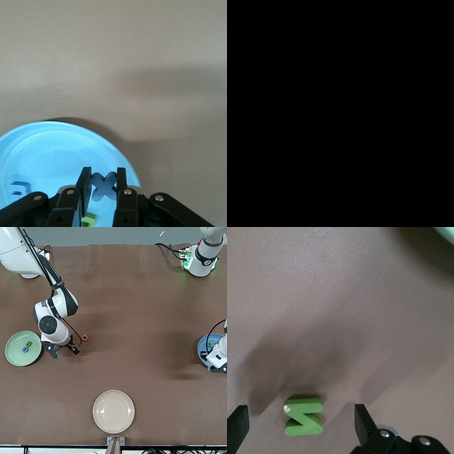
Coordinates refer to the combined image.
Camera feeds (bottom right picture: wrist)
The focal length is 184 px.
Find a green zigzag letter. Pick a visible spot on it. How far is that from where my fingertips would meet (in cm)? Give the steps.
Where the fingertips would meet: at (301, 407), depth ≈ 16.4 cm
Green zigzag letter: at (303, 417), depth ≈ 15.1 cm
Ahead = object depth - fingertip depth = 15.1 - 16.4 = -1.3 cm
Right of the fingertips ≈ 0.3 cm
Down from the fingertips ≈ 0.4 cm
Total distance = √(ahead² + right² + down²) = √((-1.3)² + 0.3² + 0.4²) = 1.4 cm
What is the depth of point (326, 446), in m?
0.167
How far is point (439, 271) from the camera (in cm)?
14.0
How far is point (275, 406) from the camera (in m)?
0.156
